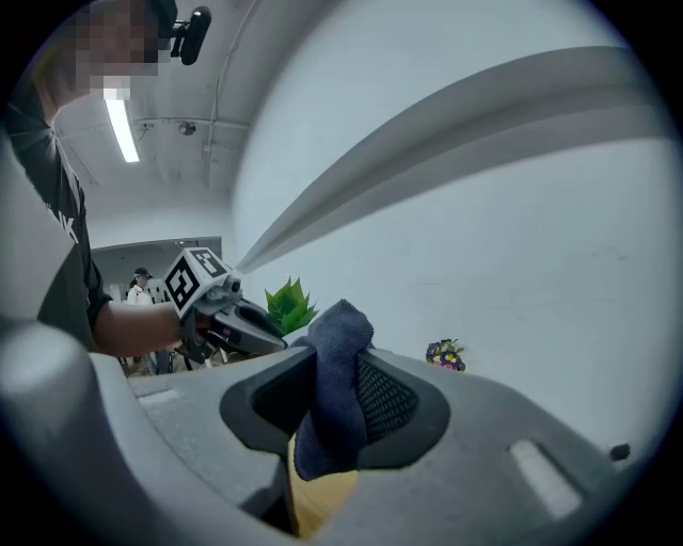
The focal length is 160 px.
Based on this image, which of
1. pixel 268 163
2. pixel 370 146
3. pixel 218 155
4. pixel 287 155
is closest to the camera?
pixel 370 146

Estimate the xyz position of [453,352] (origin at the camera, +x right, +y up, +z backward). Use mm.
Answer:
(289, -213, -337)

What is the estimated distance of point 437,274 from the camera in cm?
42.5

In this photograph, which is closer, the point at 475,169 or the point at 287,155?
the point at 475,169

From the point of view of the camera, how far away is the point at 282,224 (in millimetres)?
943

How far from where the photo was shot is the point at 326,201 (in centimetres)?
73.1

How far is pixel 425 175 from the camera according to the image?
402 millimetres

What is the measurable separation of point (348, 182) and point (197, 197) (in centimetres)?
322.0

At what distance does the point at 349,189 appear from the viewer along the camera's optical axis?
624 mm

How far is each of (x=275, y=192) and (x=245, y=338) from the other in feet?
2.830

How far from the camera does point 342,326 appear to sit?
97 mm

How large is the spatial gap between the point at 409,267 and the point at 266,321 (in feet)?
1.414

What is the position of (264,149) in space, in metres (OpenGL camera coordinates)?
(-0.562, 0.887, -0.962)

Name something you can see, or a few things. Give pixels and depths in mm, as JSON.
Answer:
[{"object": "blue cloth", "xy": [342, 330], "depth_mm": 97}]

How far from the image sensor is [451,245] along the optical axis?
38.4 centimetres

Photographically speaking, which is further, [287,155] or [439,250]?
[287,155]

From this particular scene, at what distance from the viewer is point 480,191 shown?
11.94 inches

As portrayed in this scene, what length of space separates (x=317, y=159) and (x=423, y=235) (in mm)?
450
